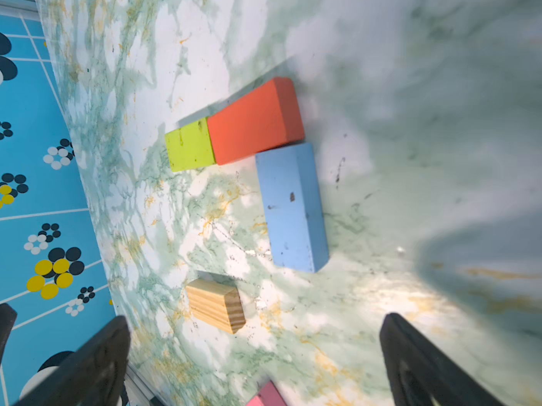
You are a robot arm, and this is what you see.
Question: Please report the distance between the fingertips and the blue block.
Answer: 5.5 centimeters

